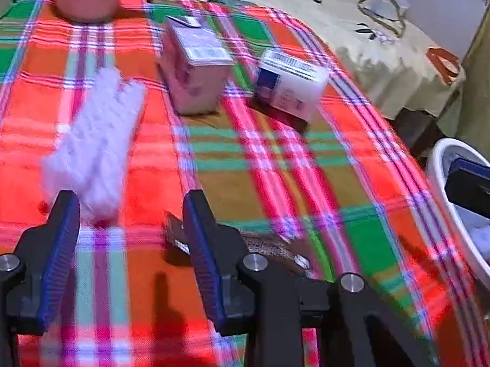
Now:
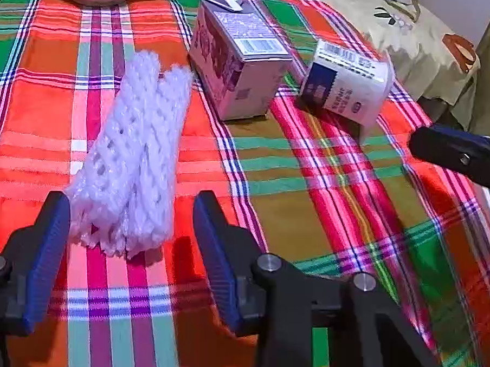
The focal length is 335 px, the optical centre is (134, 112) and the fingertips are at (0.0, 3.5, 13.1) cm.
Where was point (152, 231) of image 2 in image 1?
[107, 199]
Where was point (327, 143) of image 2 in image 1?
[272, 134]
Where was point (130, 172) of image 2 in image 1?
[92, 156]
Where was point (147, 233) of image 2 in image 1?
[103, 200]
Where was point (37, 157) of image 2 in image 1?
[31, 135]
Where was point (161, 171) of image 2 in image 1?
[117, 156]
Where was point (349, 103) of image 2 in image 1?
[292, 102]
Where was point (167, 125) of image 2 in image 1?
[123, 124]
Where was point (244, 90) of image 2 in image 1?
[194, 89]
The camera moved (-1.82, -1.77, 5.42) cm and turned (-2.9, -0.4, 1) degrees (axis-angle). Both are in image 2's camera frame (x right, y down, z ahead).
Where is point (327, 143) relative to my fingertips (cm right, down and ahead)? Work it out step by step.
Match in image 1: (272, 134)
Lens distortion: too large to triangulate
Estimated depth ≈ 20.2 cm
Right of the camera ≈ 13.3 cm
Down from the camera ≈ 2.1 cm
Offset = (right, down, depth) - fingertips = (13.3, 2.1, 20.2) - (0.0, 3.5, 13.1) = (13.3, -1.4, 7.1) cm
Between the fingers? no
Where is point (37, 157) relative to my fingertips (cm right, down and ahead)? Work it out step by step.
Match in image 1: (31, 135)
Lens distortion: small
With the camera's turn undone = (31, 135) rotated by (2.9, 0.4, -1) degrees = (34, 120)
Disparity in y = 120 - 157 = -37 px
Pixels from centre = 120 - 112 = 8 px
Depth = (focal length × move down - pixels from centre × move ahead) / disparity = (335 × (-1.77) - 8 × 5.42) / (-37) = (-592.95 - 43.36) / (-37) = -636.31 / (-37) = 17.2 cm
Right of the camera = (x - centre x) × depth / focal length = (37 - 134) × 17.2 / 335 = -5.0 cm
Down from the camera = (y - centre y) × depth / focal length = (157 - 112) × 17.2 / 335 = 2.3 cm
Offset = (right, down, depth) - fingertips = (-5.0, 2.3, 17.2) - (0.0, 3.5, 13.1) = (-5.0, -1.2, 4.1) cm
Between the fingers? no
